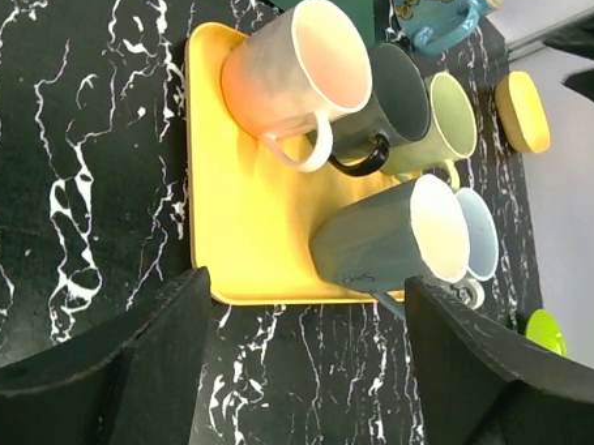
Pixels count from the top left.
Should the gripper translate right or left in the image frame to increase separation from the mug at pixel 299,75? right
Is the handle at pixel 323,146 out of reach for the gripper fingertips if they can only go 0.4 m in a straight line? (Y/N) N
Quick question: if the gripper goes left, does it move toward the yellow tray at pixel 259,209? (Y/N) Y
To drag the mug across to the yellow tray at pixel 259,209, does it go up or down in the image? down
